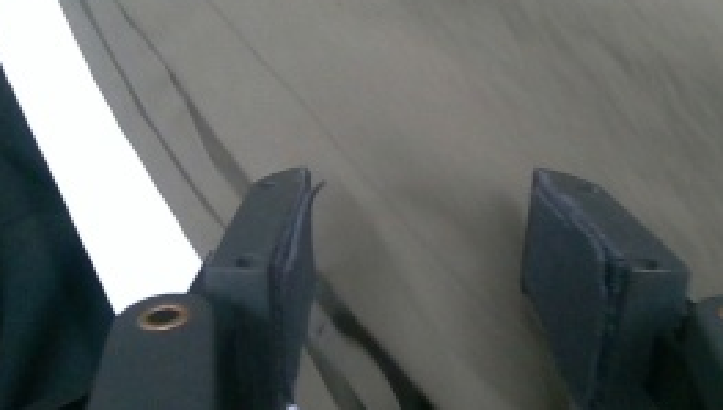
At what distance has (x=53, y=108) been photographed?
0.564 feet

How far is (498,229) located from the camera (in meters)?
0.129

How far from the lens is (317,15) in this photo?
16.9 cm

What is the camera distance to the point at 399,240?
0.132 metres

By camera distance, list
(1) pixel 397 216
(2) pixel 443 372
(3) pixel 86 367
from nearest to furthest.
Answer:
(2) pixel 443 372 < (1) pixel 397 216 < (3) pixel 86 367

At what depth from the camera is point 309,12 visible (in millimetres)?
169

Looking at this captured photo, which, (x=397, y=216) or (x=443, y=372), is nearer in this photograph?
(x=443, y=372)

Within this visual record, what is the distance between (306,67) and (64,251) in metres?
0.166

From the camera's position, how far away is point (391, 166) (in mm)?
143

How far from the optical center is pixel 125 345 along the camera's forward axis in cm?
6.6

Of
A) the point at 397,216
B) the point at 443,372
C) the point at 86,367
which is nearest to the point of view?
the point at 443,372

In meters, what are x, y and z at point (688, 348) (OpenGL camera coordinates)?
(0.038, -0.017, -0.068)

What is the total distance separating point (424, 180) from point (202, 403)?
0.090m

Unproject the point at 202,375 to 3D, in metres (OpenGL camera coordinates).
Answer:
(-0.016, -0.017, -0.061)

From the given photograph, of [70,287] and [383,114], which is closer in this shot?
[383,114]

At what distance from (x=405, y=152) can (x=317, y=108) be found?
29mm

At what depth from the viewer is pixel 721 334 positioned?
65mm

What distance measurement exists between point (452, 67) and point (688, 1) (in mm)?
64

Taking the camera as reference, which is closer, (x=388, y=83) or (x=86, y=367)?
(x=388, y=83)

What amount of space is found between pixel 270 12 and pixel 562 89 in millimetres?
84

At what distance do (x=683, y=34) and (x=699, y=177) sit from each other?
4.2cm

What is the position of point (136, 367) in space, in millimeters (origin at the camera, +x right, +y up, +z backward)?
(-23, -17, -62)

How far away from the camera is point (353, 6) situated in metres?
0.168
